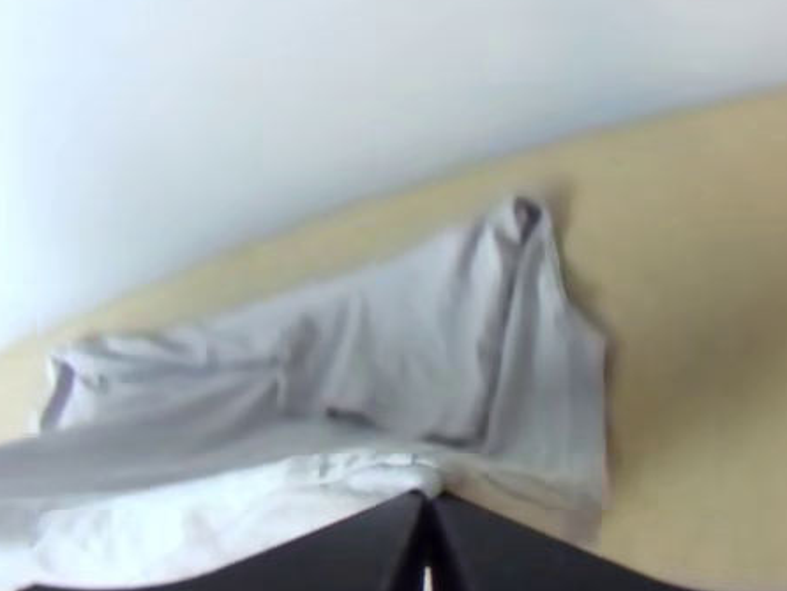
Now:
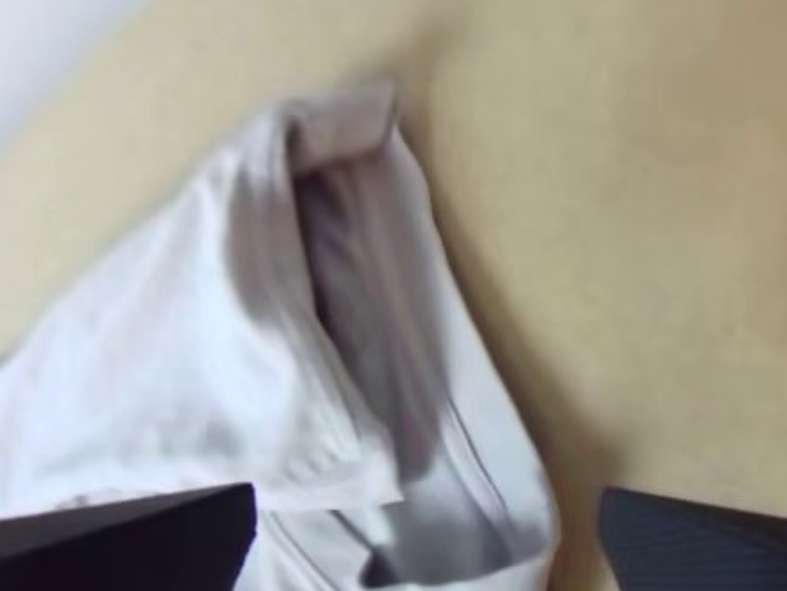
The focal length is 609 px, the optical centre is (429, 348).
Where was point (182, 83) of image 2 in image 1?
[482, 255]
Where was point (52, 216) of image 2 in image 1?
[346, 304]
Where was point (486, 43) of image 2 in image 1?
[686, 297]
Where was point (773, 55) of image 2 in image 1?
out of view
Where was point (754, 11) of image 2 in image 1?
out of view
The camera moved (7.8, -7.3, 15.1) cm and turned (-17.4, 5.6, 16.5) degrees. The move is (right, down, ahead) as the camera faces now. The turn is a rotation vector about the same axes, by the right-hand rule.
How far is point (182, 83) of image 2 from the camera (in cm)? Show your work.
In image 1: (482, 255)
Lens distortion: too large to triangulate
Depth ≈ 26.1 cm
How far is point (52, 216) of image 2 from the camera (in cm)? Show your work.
In image 1: (346, 304)
Lens distortion: too large to triangulate
Depth ≈ 29.8 cm
